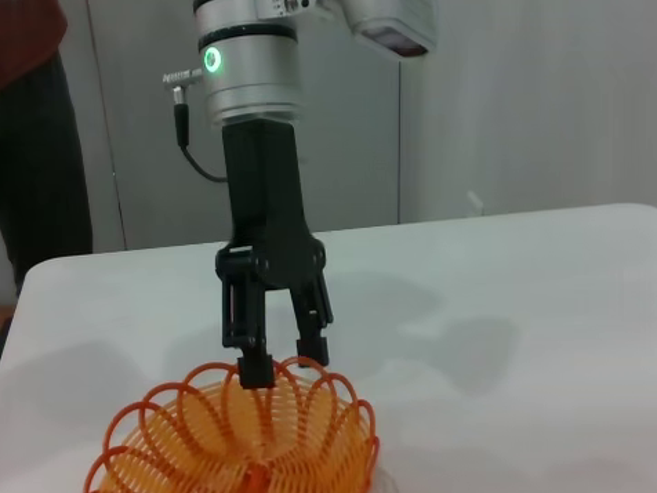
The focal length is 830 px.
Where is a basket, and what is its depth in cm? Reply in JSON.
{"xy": [233, 482], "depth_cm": 46.0}
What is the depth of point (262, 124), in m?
0.44
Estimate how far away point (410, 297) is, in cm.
67.1
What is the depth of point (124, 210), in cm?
202.1
